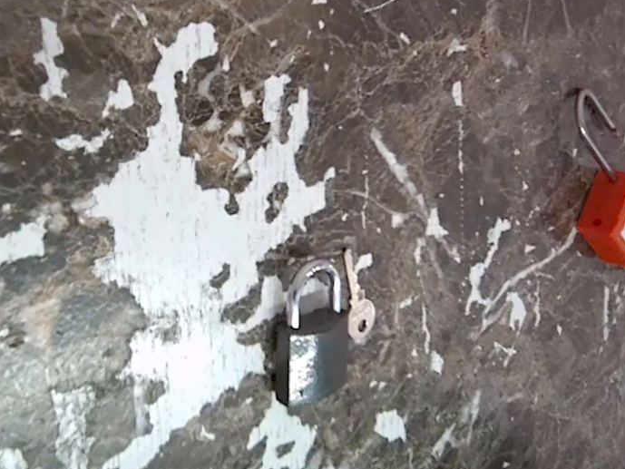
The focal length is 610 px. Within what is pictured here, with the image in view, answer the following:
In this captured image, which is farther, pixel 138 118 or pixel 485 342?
pixel 485 342

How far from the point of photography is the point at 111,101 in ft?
0.552

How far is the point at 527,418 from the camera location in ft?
1.334

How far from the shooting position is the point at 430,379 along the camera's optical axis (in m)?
0.324

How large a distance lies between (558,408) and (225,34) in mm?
338

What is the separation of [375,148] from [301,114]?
45mm

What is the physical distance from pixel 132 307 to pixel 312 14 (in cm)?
11.5

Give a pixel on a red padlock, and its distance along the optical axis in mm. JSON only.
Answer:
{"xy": [609, 214], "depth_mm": 392}

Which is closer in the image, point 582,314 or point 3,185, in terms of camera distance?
point 3,185

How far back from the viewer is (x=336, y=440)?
0.917 feet

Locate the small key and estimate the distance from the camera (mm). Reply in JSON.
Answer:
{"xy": [359, 318], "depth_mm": 271}

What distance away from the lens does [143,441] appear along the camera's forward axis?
8.04 inches

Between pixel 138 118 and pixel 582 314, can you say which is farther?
pixel 582 314

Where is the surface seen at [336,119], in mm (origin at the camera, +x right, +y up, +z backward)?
(7, 42, -238)

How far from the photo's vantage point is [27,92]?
0.150 m

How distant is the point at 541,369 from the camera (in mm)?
407

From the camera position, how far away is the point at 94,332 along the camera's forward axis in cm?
18.1

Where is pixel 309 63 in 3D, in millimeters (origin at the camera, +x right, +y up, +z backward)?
(-3, 59, -223)

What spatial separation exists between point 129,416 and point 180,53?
0.111 metres

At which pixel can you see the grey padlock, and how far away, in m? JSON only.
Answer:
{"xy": [312, 348], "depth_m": 0.238}
